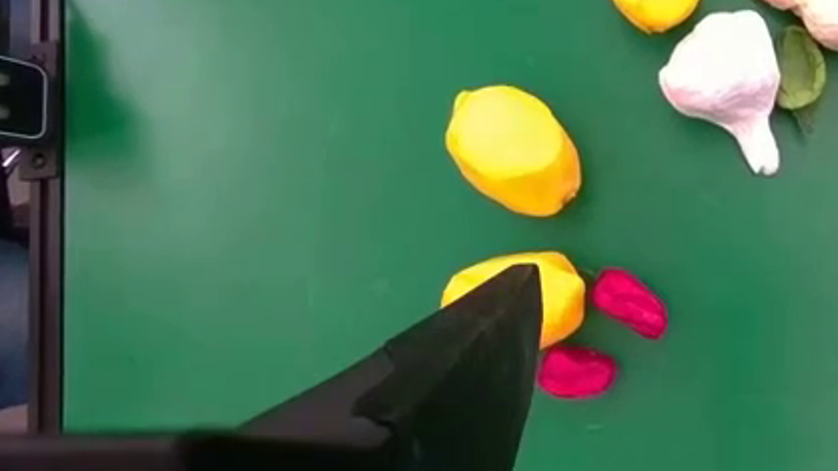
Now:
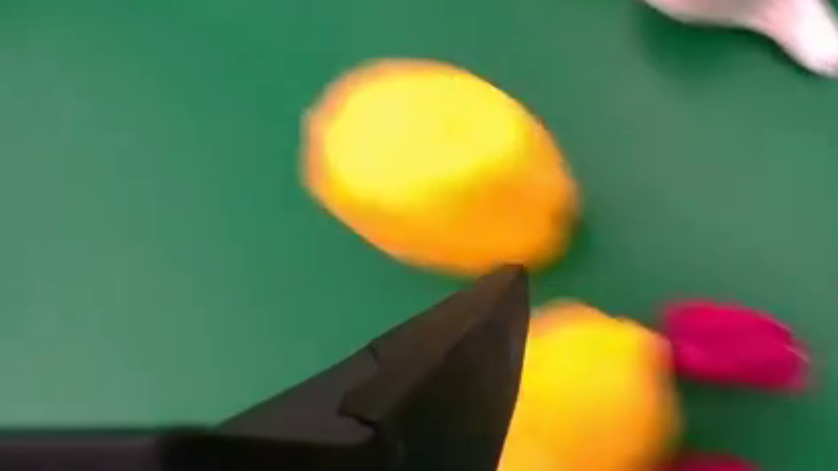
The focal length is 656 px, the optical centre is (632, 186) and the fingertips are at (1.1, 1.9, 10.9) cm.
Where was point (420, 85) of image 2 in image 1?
[513, 109]
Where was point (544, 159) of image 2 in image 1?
[567, 172]
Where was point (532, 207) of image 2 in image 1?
[551, 193]
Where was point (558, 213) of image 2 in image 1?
[566, 199]
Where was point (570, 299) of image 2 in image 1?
[554, 251]
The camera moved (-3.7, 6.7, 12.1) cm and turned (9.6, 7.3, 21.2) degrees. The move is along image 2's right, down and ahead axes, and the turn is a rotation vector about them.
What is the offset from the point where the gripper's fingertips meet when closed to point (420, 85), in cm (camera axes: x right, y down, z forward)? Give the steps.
Match in image 1: (513, 109)
Lens distortion: small
Corrected for the turn = (513, 109) rotated by (-9.6, -7.3, -21.2) degrees = (426, 282)
Shift in y = 282 − 85 = 197 px
Pixels from centre = 282 − 186 = 96 px
Depth = (focal length × move down − pixels from centre × move ahead) / shift = (656 × 6.7 − 96 × 12.1) / 197 = (4395.2 − 1161.6) / 197 = 3233.6 / 197 = 16.4 cm
Right of the camera = (x − centre x) × depth / focal length = (420 − 632) × 16.4 / 656 = -5.3 cm
Down from the camera = (y − centre y) × depth / focal length = (85 − 186) × 16.4 / 656 = -2.5 cm
Offset = (right, down, depth) − fingertips = (-5.3, -2.5, 16.4) − (1.1, 1.9, 10.9) = (-6.4, -4.4, 5.5) cm
Between the fingers? no
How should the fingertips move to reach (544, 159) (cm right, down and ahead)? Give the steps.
Match in image 1: (567, 172)
Lens distortion: small
Corrected for the turn = (567, 172) rotated by (-9.6, -7.3, -21.2) degrees = (501, 322)
Shift in y = 322 − 159 = 163 px
Pixels from centre = 322 − 186 = 136 px
Depth = (focal length × move down − pixels from centre × move ahead) / shift = (656 × 6.7 − 136 × 12.1) / 163 = (4395.2 − 1645.6) / 163 = 2749.6 / 163 = 16.9 cm
Right of the camera = (x − centre x) × depth / focal length = (544 − 632) × 16.9 / 656 = -2.3 cm
Down from the camera = (y − centre y) × depth / focal length = (159 − 186) × 16.9 / 656 = -0.7 cm
Offset = (right, down, depth) − fingertips = (-2.3, -0.7, 16.9) − (1.1, 1.9, 10.9) = (-3.4, -2.6, 6.0) cm
Between the fingers? no
